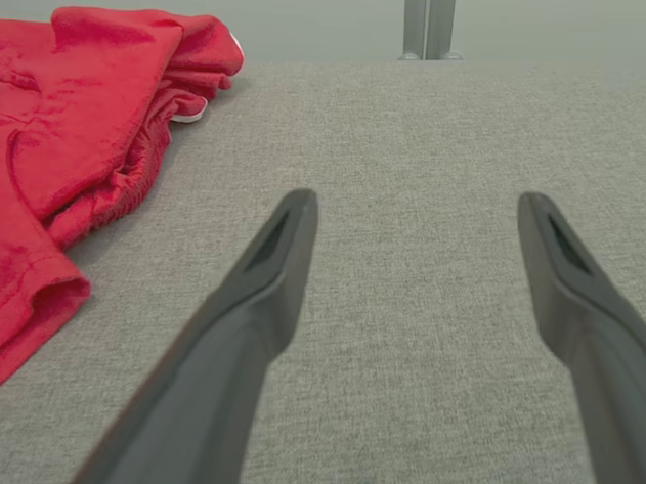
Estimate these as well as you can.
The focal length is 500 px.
the surface at 578,146 camera range: 29.0 centimetres
the surface at 421,269 camera range: 23.0 centimetres
the surface at 610,234 camera range: 23.4 centimetres
the surface at 627,71 camera range: 38.4 centimetres
the surface at 395,273 camera range: 22.9 centimetres
the surface at 82,409 camera range: 20.1 centimetres
sensor-to-surface at 467,192 distance: 26.4 centimetres
the surface at 421,269 → the surface at 627,71 length: 30.9 centimetres
